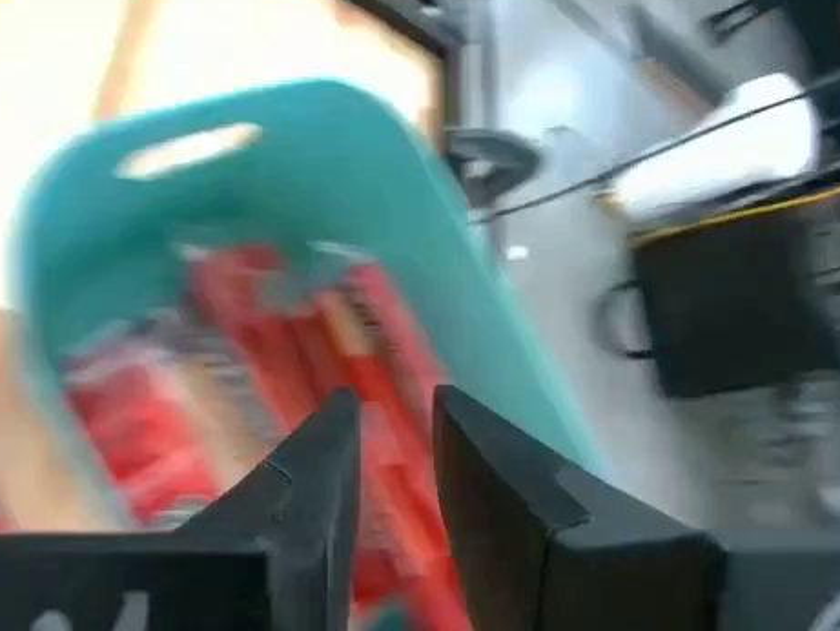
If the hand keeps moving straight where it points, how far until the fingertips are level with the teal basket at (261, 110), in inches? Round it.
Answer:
The teal basket at (261, 110) is 6 inches ahead.
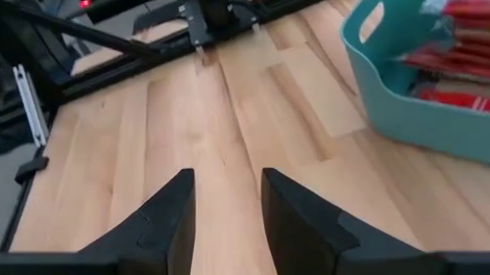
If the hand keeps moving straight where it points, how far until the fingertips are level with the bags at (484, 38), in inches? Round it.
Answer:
The bags at (484, 38) is 7 inches ahead.
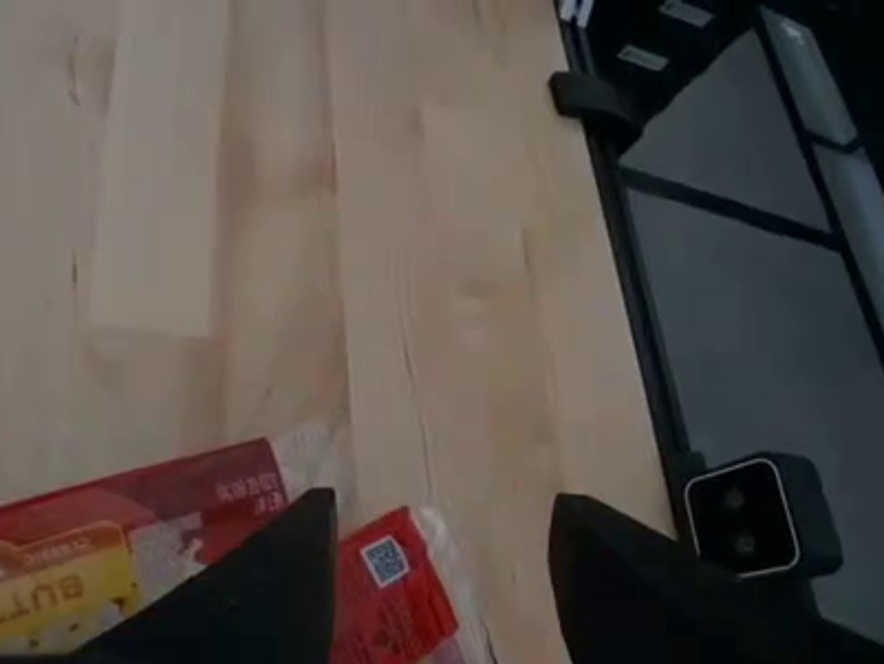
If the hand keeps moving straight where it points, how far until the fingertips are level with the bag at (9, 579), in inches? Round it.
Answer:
The bag at (9, 579) is 2 inches ahead.
